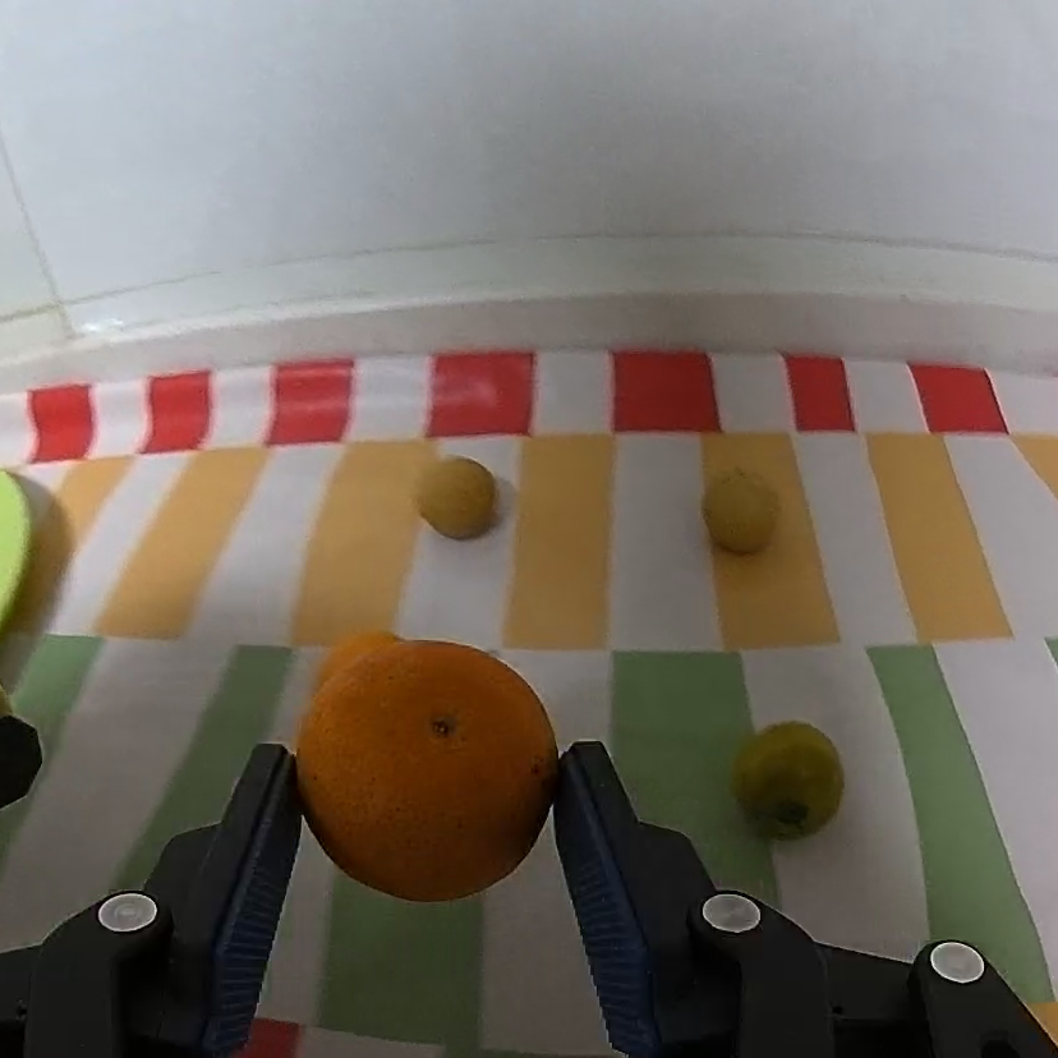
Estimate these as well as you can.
Give me the width of the large orange at (426,754), please. Roughly is fine. Say it as you would aloud.
Thirty-eight millimetres
Say how far the yellow-green fruit at (787,771) is from the large orange at (426,754). Roughly is fine. Say it as you would aloud.
One hundred millimetres
